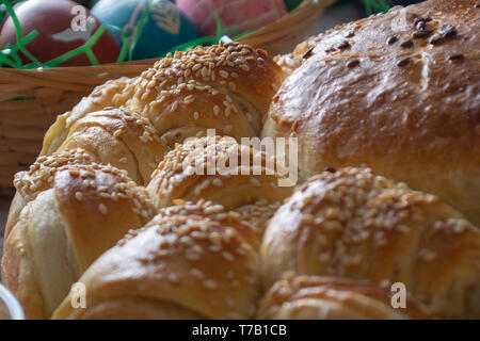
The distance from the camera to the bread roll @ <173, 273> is 0.323 m.
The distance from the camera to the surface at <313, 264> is 0.324 m.
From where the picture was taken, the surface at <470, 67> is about 0.398 m away.
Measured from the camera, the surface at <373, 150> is 0.386 m away.
